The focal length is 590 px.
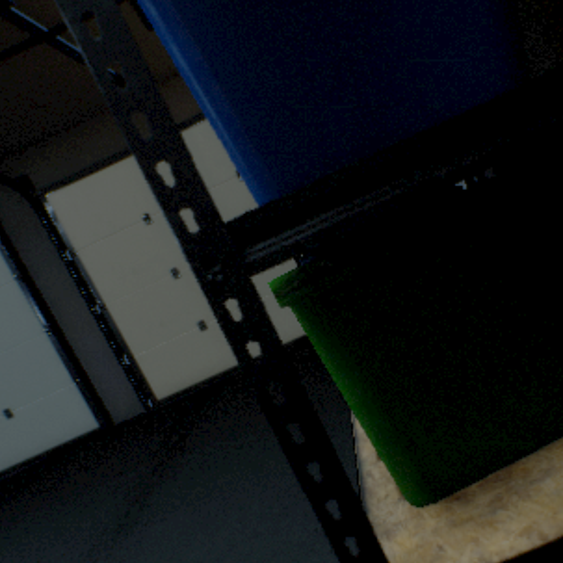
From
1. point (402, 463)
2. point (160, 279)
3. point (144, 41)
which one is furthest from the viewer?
point (160, 279)

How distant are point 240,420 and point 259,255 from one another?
3.37 metres

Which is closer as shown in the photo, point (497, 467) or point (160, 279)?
point (497, 467)

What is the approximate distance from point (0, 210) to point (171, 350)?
1.86 metres

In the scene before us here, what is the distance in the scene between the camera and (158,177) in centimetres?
60

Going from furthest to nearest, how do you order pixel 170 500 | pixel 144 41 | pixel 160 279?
pixel 160 279 → pixel 144 41 → pixel 170 500

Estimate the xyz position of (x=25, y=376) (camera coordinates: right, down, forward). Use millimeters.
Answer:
(-2288, 886, 5635)

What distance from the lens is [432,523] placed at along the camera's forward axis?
0.77 meters

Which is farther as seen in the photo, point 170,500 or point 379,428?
point 170,500

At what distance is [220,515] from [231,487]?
0.25 metres

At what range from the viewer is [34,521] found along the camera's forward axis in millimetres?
3821

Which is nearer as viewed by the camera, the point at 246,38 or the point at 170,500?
the point at 246,38

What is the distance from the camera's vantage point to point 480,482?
2.65ft

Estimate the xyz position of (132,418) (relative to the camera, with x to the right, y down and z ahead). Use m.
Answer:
(-1.34, 1.28, 5.56)

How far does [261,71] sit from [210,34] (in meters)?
0.07

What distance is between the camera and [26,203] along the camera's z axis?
546 centimetres

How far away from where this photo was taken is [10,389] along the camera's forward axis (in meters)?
5.66

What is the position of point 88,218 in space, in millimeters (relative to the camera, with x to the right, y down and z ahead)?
(-1628, -517, 5411)

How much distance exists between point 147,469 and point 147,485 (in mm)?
335

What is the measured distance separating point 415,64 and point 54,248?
5186 mm

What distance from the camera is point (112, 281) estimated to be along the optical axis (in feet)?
17.9

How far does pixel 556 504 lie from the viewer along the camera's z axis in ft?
2.23

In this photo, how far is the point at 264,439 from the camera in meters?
3.26
